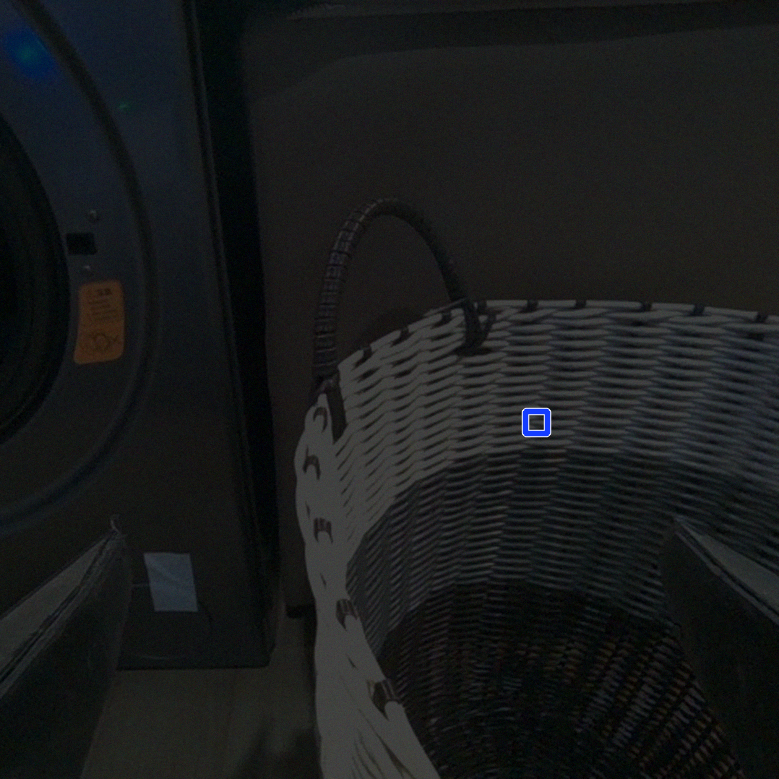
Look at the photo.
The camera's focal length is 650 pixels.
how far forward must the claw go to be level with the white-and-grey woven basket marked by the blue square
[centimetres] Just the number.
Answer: 28.0
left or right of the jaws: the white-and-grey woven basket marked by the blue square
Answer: right
